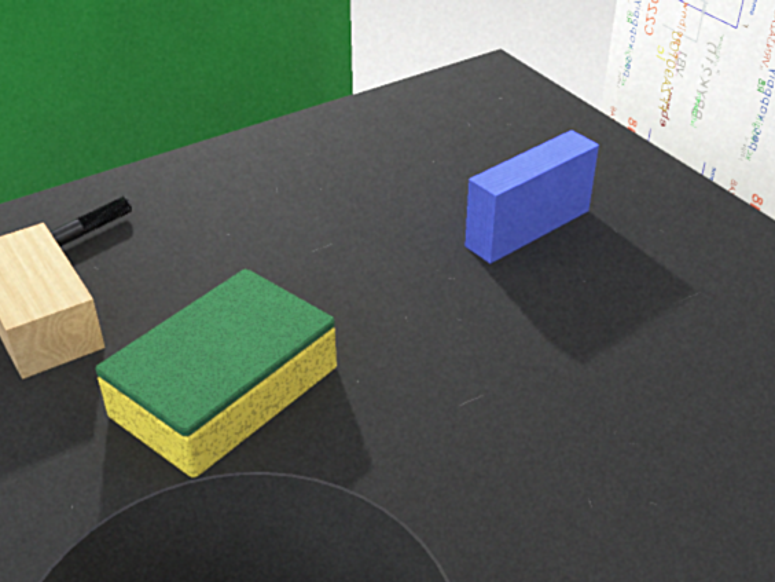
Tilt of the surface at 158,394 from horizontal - 0 degrees
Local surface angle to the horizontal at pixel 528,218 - 90 degrees
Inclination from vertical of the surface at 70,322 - 0 degrees
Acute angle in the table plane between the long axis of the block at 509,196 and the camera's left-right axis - 39 degrees
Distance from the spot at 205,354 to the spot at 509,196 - 8.2 inches
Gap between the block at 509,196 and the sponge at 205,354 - 5.1 inches
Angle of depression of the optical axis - 39 degrees
